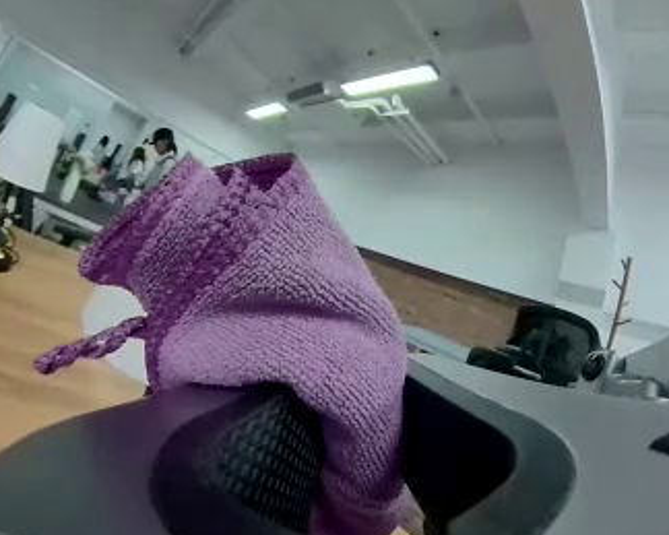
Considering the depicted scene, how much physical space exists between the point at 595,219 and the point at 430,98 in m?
2.258

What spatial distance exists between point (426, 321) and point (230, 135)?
5200 millimetres

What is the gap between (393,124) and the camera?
331.2 cm

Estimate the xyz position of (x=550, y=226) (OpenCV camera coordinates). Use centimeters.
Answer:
(218.8, -34.2, 274.6)

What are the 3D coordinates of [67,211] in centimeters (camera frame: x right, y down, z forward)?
(-160.2, -25.6, 154.7)

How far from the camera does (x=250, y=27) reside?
3.472 m

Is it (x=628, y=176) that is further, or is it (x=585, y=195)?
(x=628, y=176)

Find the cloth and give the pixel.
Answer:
(261,298)

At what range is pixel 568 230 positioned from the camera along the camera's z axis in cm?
261.1

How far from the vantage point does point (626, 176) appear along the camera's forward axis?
2159 mm

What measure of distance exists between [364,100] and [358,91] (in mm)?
114

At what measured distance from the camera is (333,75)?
3877mm

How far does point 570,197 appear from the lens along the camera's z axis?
2.630 m

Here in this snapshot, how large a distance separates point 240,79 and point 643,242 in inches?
257.08

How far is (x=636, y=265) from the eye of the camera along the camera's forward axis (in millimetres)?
2052

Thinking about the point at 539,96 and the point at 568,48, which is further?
the point at 539,96

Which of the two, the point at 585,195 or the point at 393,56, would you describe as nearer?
the point at 585,195

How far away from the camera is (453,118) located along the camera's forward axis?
11.039 ft
